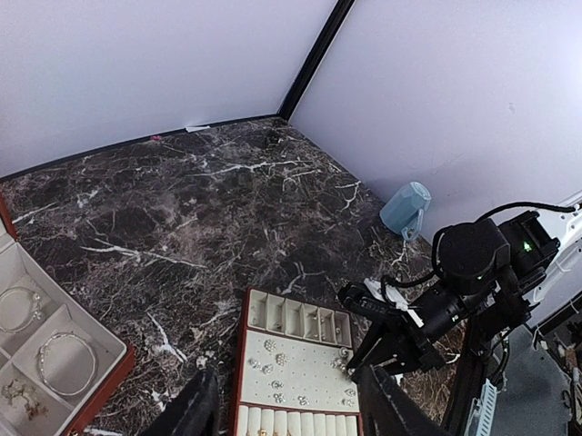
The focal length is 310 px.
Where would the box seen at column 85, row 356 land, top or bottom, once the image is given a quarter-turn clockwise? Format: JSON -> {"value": "top"}
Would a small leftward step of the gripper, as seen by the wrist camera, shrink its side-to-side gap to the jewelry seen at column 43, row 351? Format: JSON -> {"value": "yes"}
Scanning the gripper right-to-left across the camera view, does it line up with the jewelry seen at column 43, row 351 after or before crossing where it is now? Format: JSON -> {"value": "after"}
